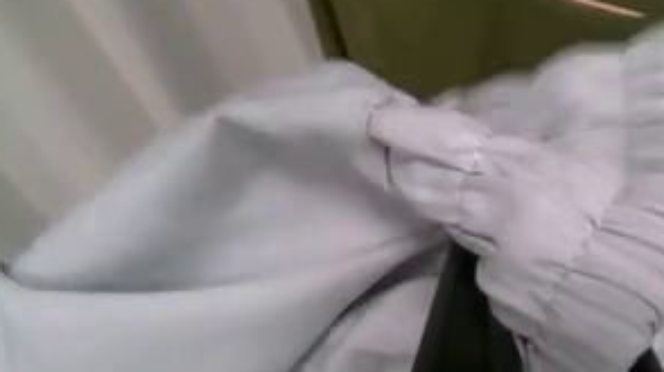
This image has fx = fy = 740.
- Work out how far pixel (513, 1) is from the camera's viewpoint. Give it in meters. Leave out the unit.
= 0.552
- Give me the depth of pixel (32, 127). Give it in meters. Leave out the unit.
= 1.309
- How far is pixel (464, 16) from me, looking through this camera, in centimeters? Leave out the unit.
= 59.1
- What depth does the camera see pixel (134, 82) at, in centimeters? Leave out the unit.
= 130.1
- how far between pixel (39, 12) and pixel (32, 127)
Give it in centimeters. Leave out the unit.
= 21.3
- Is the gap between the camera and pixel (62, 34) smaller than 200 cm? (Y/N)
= Y
